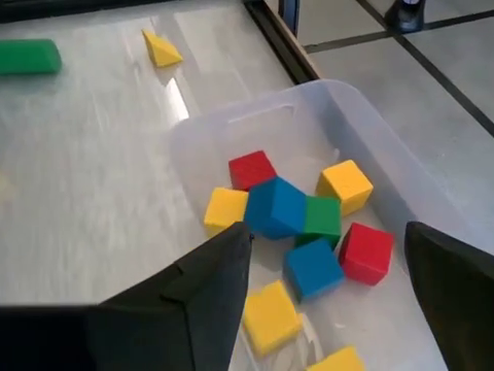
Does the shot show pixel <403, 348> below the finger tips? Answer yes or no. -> Yes.
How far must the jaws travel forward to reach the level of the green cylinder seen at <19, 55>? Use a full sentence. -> The forward distance from the fingertips along the gripper's axis to the green cylinder seen at <19, 55> is 10.0 inches.
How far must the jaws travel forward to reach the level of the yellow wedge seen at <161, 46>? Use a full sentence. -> The forward distance from the fingertips along the gripper's axis to the yellow wedge seen at <161, 46> is 11.4 inches.
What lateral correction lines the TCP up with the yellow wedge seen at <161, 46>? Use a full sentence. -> Measured sideways from the fingers, the position of the yellow wedge seen at <161, 46> is 6.0 inches left.
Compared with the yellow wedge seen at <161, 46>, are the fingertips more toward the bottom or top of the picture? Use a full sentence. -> The fingertips are nearer the bottom of the picture than the yellow wedge seen at <161, 46>.
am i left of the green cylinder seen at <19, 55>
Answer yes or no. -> No.
